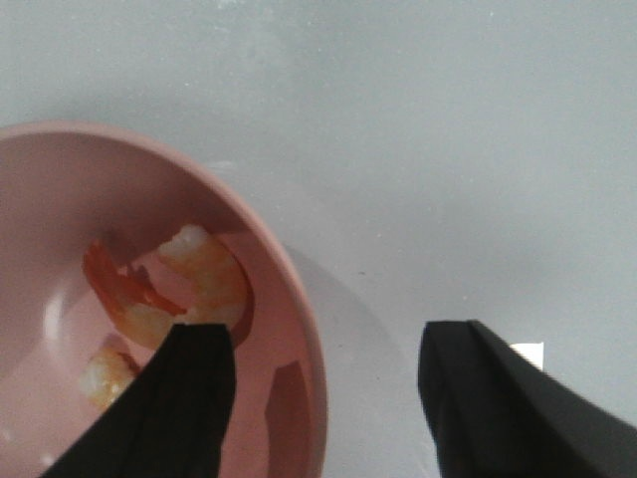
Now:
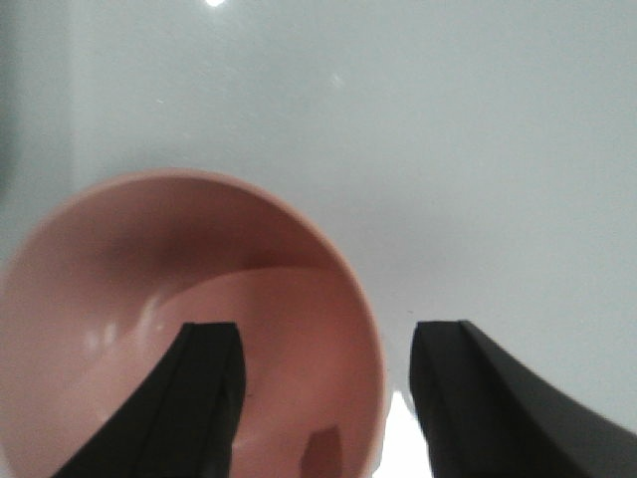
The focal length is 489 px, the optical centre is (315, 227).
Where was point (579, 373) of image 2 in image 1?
[575, 324]
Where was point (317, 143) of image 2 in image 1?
[217, 70]
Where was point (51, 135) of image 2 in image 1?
out of view
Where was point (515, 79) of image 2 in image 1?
out of view
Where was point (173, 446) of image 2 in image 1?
on the gripper
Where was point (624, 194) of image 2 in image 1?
[623, 84]
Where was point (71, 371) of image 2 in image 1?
out of view
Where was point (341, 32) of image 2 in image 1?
out of view
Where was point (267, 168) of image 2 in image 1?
[161, 110]
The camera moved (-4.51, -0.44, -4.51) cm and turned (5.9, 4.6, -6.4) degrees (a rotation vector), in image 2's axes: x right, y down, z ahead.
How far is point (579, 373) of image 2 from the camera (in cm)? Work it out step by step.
In image 1: (575, 324)
Lens distortion: small
With the camera's turn undone = (575, 324) rotated by (-5.9, -4.6, 6.4) degrees = (518, 399)
Shift in x = 518 - 579 = -61 px
Pixels from centre = 518 - 315 = 203 px
Depth = (focal length * move right - pixels from centre * move ahead) / shift = (489 * (-4.51) - 203 * (-4.51)) / (-61) = (-2205.39 - (-915.53)) / (-61) = -1289.86 / (-61) = 21.1 cm
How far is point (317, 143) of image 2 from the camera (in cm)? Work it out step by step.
In image 1: (217, 70)
Lens distortion: small
With the camera's turn undone = (217, 70) rotated by (-5.9, -4.6, 6.4) degrees = (194, 110)
Shift in x = 194 - 317 = -123 px
Pixels from centre = 194 - 315 = -121 px
Depth = (focal length * move right - pixels from centre * move ahead) / shift = (489 * (-4.51) - (-121) * (-4.51)) / (-123) = (-2205.39 - 545.71) / (-123) = -2751.1 / (-123) = 22.4 cm
